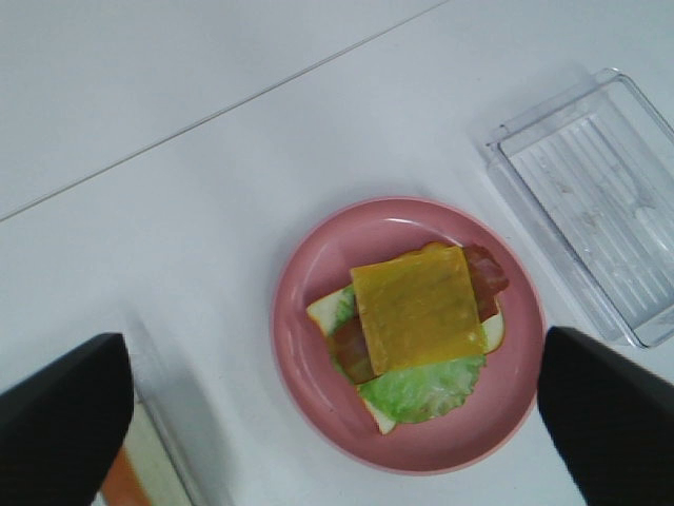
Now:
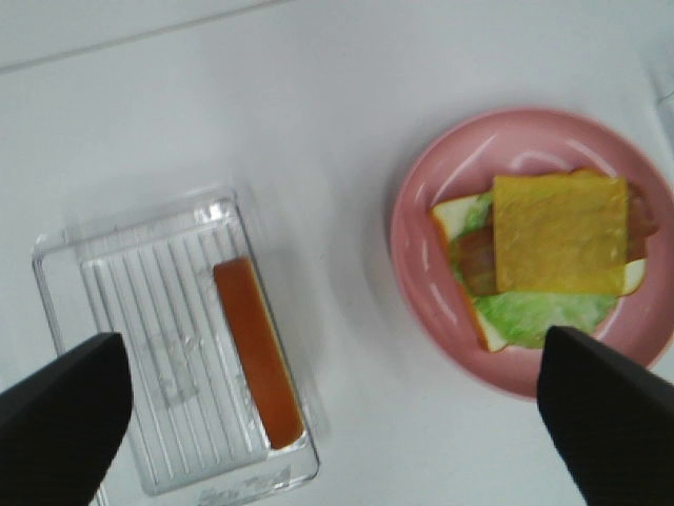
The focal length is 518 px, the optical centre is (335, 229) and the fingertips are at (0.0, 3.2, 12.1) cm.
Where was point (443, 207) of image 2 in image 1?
[315, 306]
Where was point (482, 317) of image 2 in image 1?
[369, 403]
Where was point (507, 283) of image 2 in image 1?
[381, 365]
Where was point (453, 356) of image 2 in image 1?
[349, 449]
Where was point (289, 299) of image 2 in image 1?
[194, 426]
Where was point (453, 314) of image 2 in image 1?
[346, 405]
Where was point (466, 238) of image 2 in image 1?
[338, 331]
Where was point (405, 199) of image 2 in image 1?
[282, 306]
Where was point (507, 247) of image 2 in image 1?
[374, 331]
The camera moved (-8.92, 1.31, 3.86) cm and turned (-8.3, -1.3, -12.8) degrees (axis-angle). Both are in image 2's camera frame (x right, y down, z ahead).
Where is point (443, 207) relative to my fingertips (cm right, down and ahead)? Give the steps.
In image 1: (315, 306)
Lens distortion: small
With the camera's turn undone = (315, 306) rotated by (8.3, 1.3, 12.8) degrees = (319, 226)
Parallax in x = 319 − 443 = -124 px
Pixels from centre = 319 − 335 = -16 px
Depth = (focal length × move right − pixels from centre × move ahead) / parallax = (518 × (-8.92) − (-16) × 3.86) / (-124) = (-4620.56 − (-61.76)) / (-124) = -4558.8 / (-124) = 36.8 cm
Right of the camera = (x − centre x) × depth / focal length = (443 − 335) × 36.8 / 518 = 7.7 cm
Down from the camera = (y − centre y) × depth / focal length = (207 − 229) × 36.8 / 518 = -1.6 cm
From the fingertips = (right, down, depth) − fingertips = (7.7, -1.6, 36.8) − (0.0, 3.2, 12.1) = (7.7, -4.8, 24.7) cm
Would the fingertips close on that exact spot? no
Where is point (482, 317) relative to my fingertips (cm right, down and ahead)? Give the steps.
In image 1: (369, 403)
Lens distortion: small
With the camera's turn undone = (369, 403) rotated by (8.3, 1.3, 12.8) degrees = (349, 328)
Parallax in x = 349 − 482 = -133 px
Pixels from centre = 349 − 335 = 14 px
Depth = (focal length × move right − pixels from centre × move ahead) / parallax = (518 × (-8.92) − 14 × 3.86) / (-133) = (-4620.56 − 54.04) / (-133) = -4674.6 / (-133) = 35.1 cm
Right of the camera = (x − centre x) × depth / focal length = (482 − 335) × 35.1 / 518 = 10.0 cm
Down from the camera = (y − centre y) × depth / focal length = (317 − 229) × 35.1 / 518 = 6.0 cm
From the fingertips = (right, down, depth) − fingertips = (10.0, 6.0, 35.1) − (0.0, 3.2, 12.1) = (10.0, 2.8, 23.0) cm
Would the fingertips close on that exact spot? no
